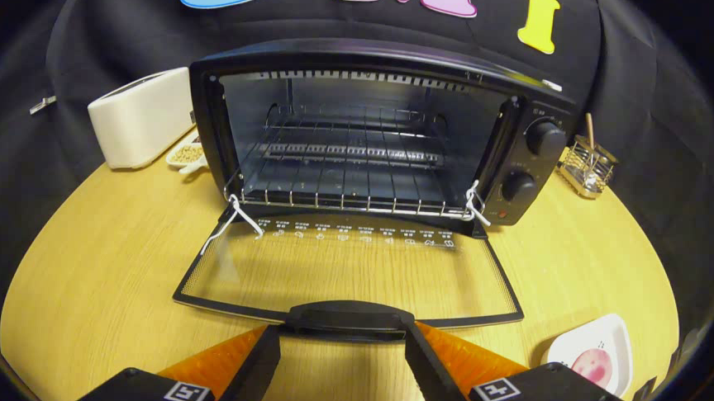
[request] In this image, is the white toaster located at (140, 116) over 200 mm away from the camera? Return a boolean.
[reply] True
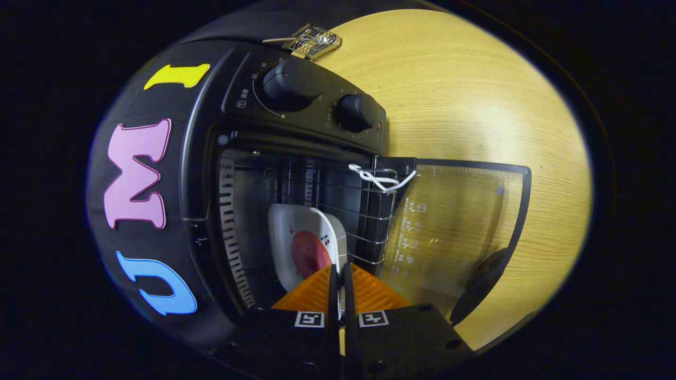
[request] In this image, is the white square plate located at (283, 229) over 400 mm away from the camera? Return a boolean.
[reply] False
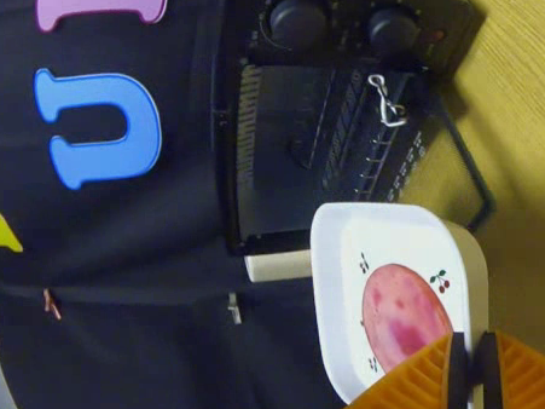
[request] In this image, is the surface at (324, 3) over 160 mm away from the camera? Return a boolean.
[reply] True
